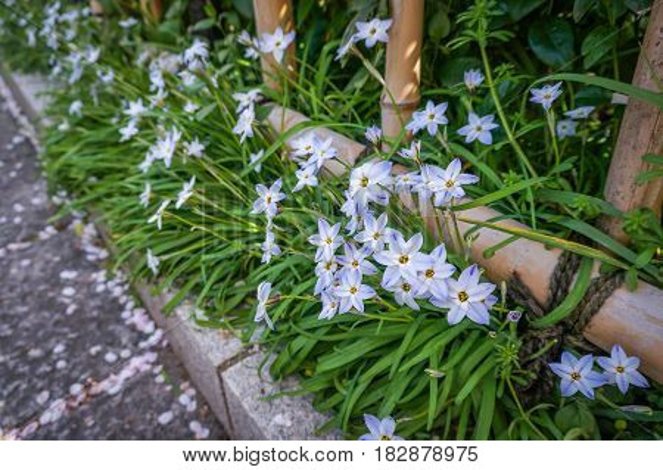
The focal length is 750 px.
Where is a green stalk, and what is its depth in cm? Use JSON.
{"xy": [503, 115], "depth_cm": 58.4}
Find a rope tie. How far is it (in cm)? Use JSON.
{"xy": [559, 329], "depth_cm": 52.9}
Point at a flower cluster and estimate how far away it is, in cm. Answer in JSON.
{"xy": [394, 251], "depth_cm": 47.9}
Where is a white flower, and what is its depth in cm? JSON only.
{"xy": [466, 298], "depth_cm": 47.3}
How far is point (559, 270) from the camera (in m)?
0.53
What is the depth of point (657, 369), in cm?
49.6
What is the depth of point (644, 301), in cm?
50.1
